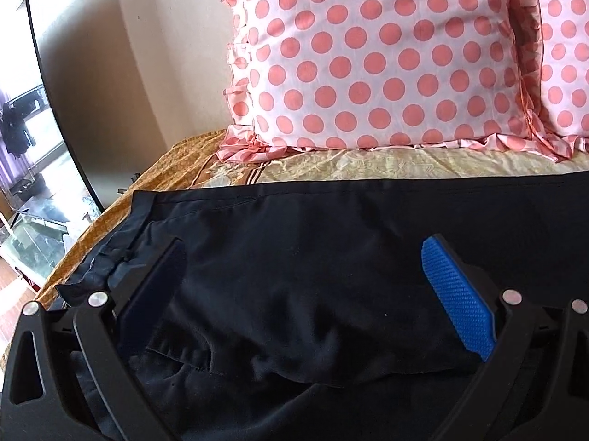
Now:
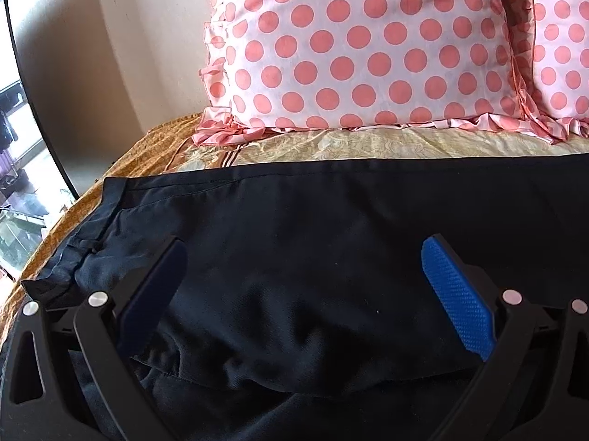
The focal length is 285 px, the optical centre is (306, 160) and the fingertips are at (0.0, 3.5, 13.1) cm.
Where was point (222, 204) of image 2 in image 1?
[248, 218]
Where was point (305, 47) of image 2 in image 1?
[325, 72]
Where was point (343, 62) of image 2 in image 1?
[360, 87]
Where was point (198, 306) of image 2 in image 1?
[227, 309]
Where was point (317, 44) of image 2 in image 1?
[336, 69]
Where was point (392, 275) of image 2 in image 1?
[398, 283]
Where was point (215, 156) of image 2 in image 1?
[240, 173]
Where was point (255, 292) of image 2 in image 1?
[279, 296]
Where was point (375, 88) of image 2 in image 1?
[389, 111]
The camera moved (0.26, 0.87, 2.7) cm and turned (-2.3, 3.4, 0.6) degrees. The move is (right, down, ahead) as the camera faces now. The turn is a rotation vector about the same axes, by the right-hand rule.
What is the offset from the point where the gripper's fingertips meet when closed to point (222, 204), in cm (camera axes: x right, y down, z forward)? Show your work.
Match in image 1: (248, 218)
Lens distortion: small
With the camera's turn undone = (248, 218) rotated by (2.3, -3.4, -0.6) degrees = (231, 208)
Parallax in x = 231 - 222 = 9 px, too small to triangulate
Depth by eye ~ 26.0 cm
Right of the camera ~ -8.0 cm
Down from the camera ~ 4.2 cm
Offset = (right, down, depth) - fingertips = (-8.0, 4.2, 26.0) - (0.0, 3.5, 13.1) = (-8.0, 0.7, 12.9) cm
Is that point where the fingertips would close? no
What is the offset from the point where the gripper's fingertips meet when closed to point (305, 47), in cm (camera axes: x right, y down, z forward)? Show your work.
Match in image 1: (325, 72)
Lens distortion: too large to triangulate
Depth by eye ~ 32.5 cm
Right of the camera ~ -0.1 cm
Down from the camera ~ -13.7 cm
Offset = (right, down, depth) - fingertips = (-0.1, -13.7, 32.5) - (0.0, 3.5, 13.1) = (-0.1, -17.2, 19.4) cm
Is that point where the fingertips would close? no
